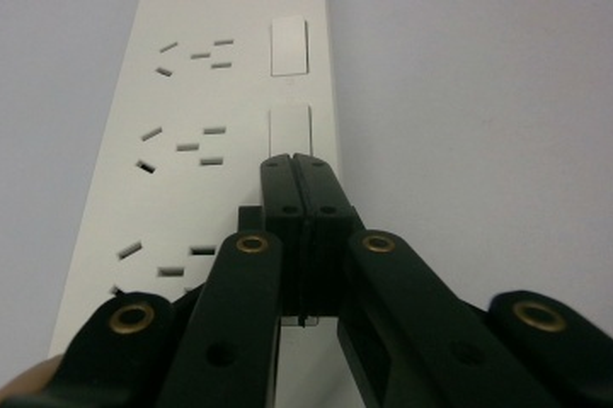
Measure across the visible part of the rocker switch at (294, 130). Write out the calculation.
True size ≈ 1.4 cm
Edges: (269, 130), (310, 130)
Size in pixels = 310 - 269 = 41 px
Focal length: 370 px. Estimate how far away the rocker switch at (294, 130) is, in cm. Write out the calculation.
Depth = focal length × true size / size in pixels = 370 × 1.4 / 41 = 12.6 cm
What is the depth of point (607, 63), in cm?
14.9
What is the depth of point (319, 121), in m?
0.129
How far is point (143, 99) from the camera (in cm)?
14.6
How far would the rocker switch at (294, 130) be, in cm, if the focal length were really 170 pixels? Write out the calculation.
Depth = focal length × true size / size in pixels = 170 × 1.4 / 41 = 5.8 cm
